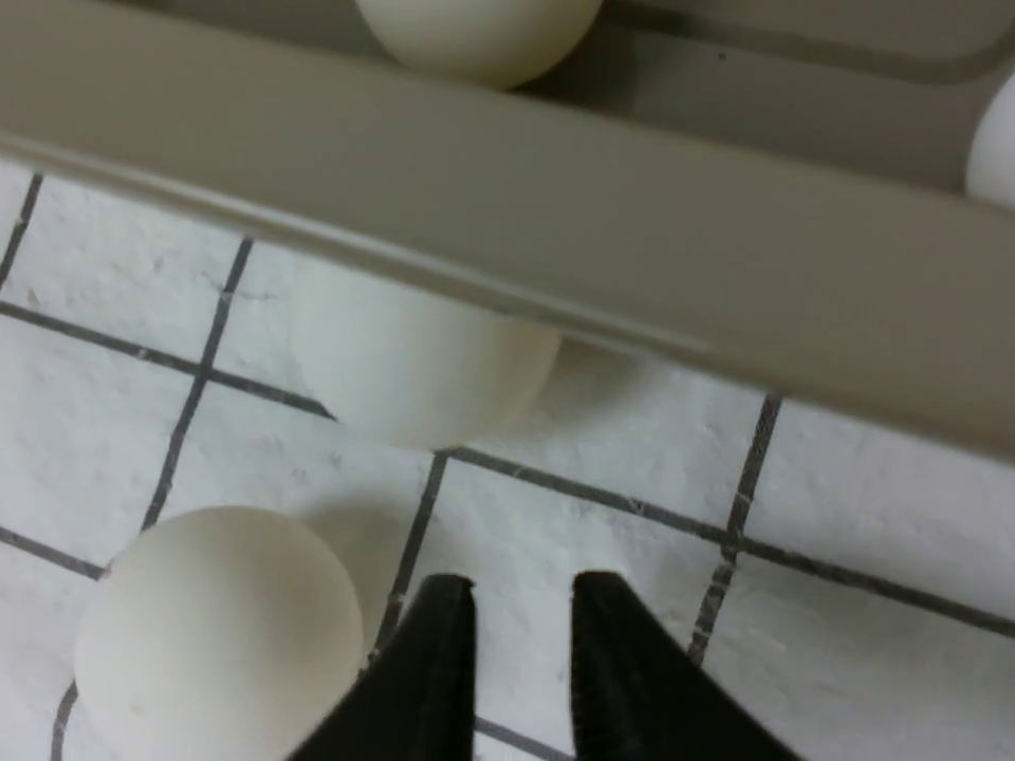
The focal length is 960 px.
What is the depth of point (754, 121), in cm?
15.1
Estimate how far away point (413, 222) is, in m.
0.07
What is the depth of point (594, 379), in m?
0.15
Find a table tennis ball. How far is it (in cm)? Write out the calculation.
Location: (219, 641)
Edge pixels: (78, 634), (362, 634)
Span in the image = 362 - 78 = 284 px
True span ≈ 4.0 cm
Distance from the camera = focal length × true span / span in the image = 960 × 4.0 / 284 = 13.5 cm
